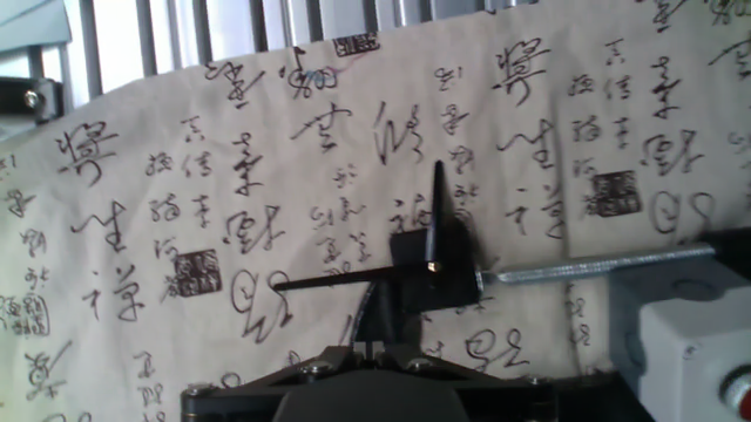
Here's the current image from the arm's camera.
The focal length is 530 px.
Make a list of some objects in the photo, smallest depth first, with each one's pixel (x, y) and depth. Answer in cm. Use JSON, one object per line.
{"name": "white control box", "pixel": [678, 329], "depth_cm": 28.4}
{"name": "black clock mechanism", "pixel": [435, 266], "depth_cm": 33.8}
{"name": "threaded metal rod", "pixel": [595, 265], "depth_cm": 35.8}

